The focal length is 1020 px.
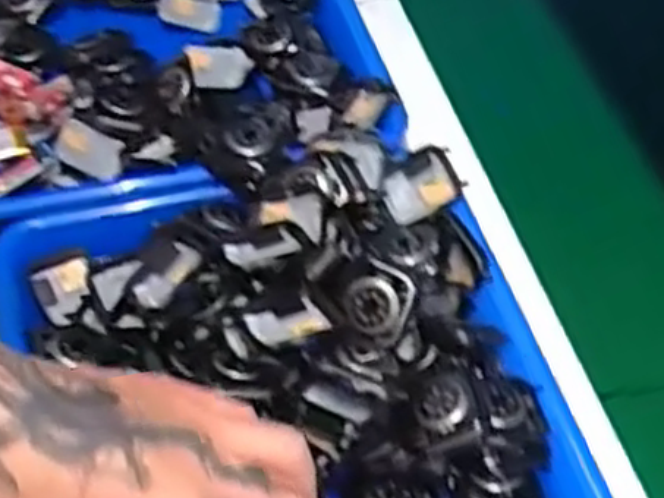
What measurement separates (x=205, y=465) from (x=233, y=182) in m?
0.218

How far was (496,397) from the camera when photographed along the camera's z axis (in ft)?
1.515

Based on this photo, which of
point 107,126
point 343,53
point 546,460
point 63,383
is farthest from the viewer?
point 343,53

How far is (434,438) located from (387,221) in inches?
5.40

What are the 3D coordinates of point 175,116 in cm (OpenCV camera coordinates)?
(-9.1, -7.7, 59.8)

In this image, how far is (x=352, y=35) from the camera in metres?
0.661

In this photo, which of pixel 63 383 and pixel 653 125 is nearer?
pixel 63 383

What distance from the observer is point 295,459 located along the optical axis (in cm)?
38.0

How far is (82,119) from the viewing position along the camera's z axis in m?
0.590

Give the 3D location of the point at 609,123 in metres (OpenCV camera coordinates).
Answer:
(0.256, -0.115, 0.965)

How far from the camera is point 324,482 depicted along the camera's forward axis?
441mm

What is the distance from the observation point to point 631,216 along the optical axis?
1.017m

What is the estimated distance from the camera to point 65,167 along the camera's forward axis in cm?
56.2

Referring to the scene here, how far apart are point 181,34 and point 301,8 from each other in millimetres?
82

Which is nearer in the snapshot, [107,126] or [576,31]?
[107,126]

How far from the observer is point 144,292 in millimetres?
497

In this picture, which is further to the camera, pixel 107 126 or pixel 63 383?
pixel 107 126

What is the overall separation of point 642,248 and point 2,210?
0.684m

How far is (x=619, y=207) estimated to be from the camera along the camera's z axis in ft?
3.324

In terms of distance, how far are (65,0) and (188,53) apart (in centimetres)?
12.9

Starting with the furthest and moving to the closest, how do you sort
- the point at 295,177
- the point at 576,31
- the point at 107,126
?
the point at 576,31 → the point at 107,126 → the point at 295,177

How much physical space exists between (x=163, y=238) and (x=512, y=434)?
198mm

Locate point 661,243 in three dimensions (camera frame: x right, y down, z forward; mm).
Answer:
(324, -4, 1021)
